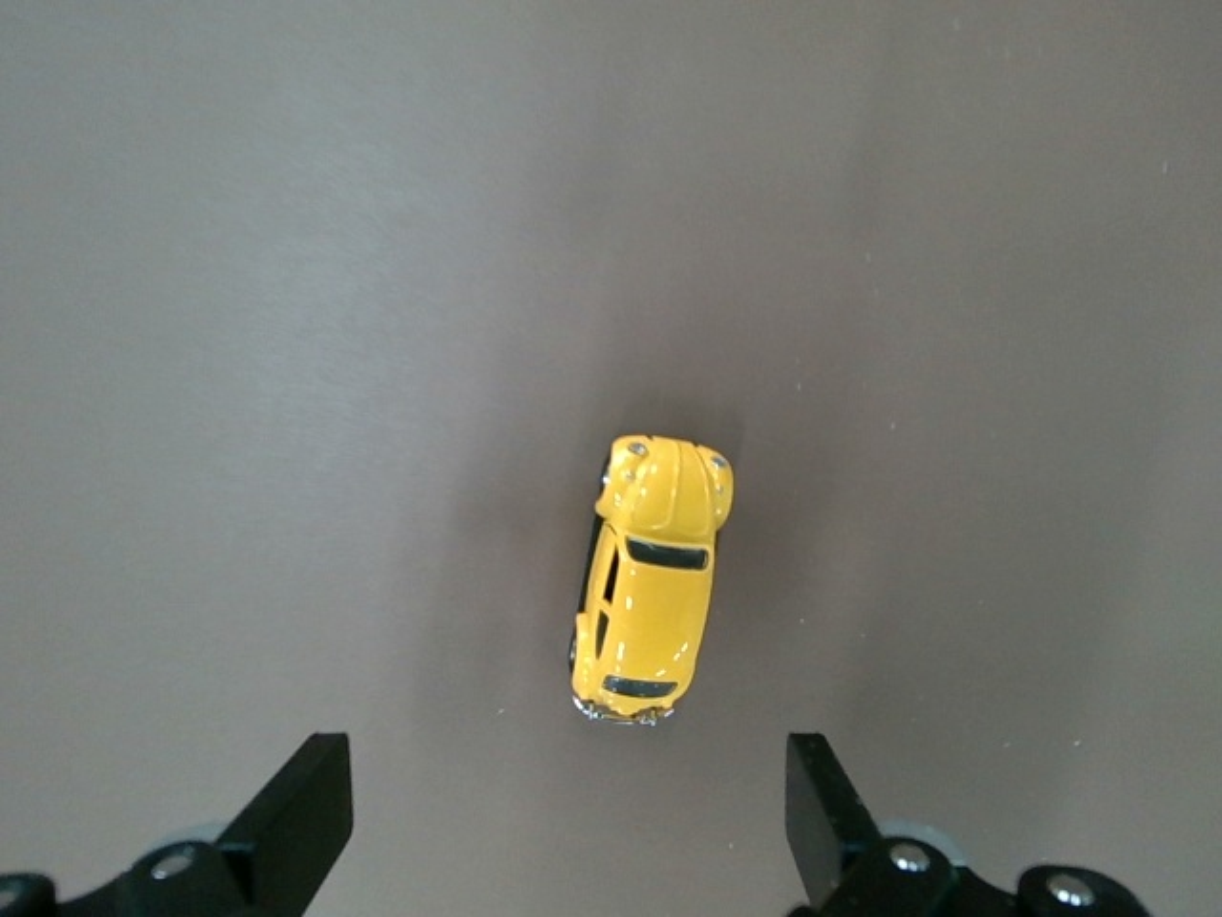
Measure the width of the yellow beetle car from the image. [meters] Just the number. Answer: 0.046
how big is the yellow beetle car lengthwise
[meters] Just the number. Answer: 0.110
